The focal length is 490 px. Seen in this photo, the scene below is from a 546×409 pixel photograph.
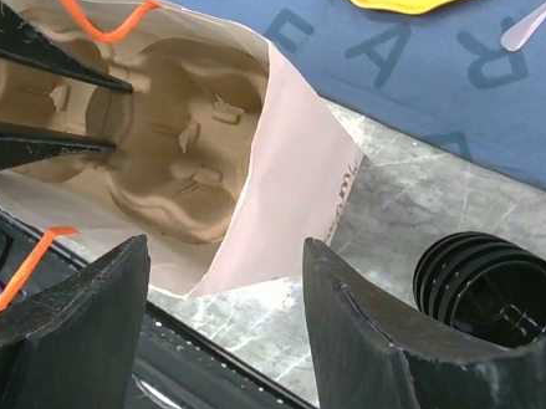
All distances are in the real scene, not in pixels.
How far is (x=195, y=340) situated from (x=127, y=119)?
0.901 ft

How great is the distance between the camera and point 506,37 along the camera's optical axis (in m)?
0.417

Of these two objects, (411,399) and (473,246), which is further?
(473,246)

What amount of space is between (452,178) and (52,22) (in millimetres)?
332

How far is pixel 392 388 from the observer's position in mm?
63

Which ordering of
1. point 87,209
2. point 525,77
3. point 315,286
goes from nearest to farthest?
point 315,286
point 87,209
point 525,77

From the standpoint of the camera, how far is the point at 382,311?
91 millimetres

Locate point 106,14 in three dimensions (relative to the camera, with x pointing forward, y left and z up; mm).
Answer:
(234, 83, 94)

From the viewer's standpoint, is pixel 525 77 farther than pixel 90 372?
Yes

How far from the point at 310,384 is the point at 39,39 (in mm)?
366

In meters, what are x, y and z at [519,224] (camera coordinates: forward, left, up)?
(0.411, -0.200, -0.016)

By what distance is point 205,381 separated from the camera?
47.8 cm

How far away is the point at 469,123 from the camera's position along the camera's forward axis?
422 millimetres

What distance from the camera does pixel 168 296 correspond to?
0.497 meters

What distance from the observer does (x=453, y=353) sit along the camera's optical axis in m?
0.067

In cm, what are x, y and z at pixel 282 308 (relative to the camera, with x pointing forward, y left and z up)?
(46.3, -0.9, -9.8)

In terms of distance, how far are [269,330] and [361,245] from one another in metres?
0.118

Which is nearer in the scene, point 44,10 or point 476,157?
point 44,10

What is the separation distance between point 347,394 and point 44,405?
0.051m

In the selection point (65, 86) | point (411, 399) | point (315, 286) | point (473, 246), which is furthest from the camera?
point (473, 246)

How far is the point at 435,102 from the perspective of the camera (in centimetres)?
43.0

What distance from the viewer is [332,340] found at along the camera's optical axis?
0.101 metres

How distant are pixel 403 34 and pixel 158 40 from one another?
0.263 meters
